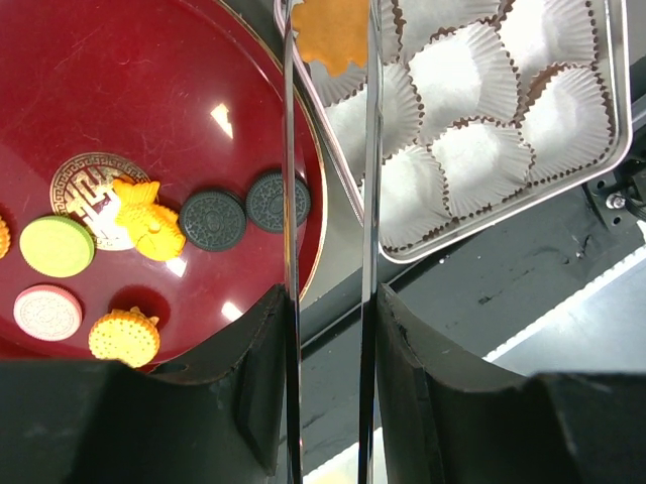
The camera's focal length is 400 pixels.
From the viewpoint of this photo, pixel (340,235) is 31 cm away.
Comparing how far pixel (283,93) and pixel (567,292) are from the camera, the nearer is pixel (283,93).
How much farther pixel (618,205) is than pixel (112,329) from the camera: 4 cm.
Pixel (228,163) sits 27 cm from the camera.
